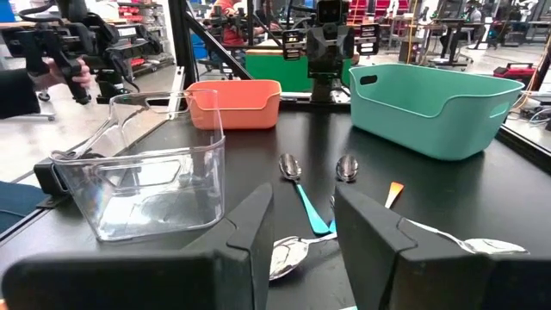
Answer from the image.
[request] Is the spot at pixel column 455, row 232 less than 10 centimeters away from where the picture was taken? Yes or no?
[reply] No.
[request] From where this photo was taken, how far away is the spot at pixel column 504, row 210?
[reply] 35.2 centimeters.
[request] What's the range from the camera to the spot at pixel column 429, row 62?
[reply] 430.3 centimeters.
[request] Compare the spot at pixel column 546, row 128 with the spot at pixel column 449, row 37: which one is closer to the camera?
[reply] The spot at pixel column 546, row 128.
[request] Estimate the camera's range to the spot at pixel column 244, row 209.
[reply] 8.0 centimeters.
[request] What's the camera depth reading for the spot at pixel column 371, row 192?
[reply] 38.8 centimeters.
